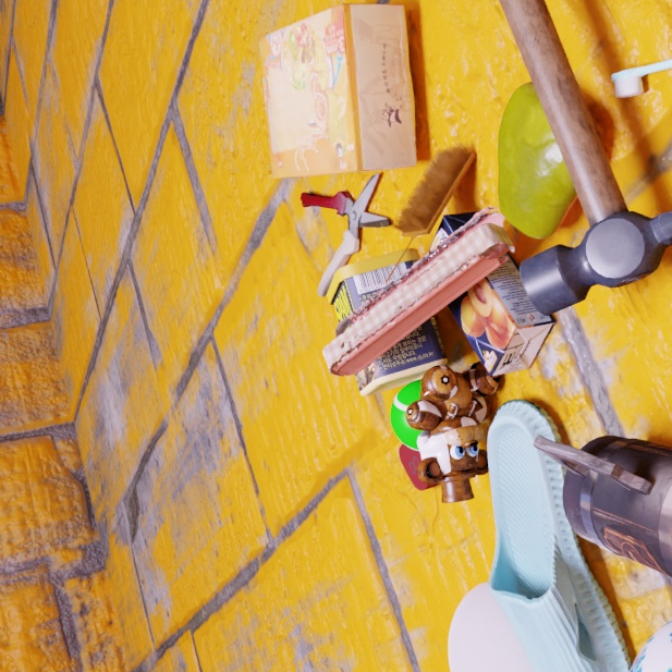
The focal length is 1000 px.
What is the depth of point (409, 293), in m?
0.75
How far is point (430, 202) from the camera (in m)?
0.82
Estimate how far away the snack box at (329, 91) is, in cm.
94.9
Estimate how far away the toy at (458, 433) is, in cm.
83.7
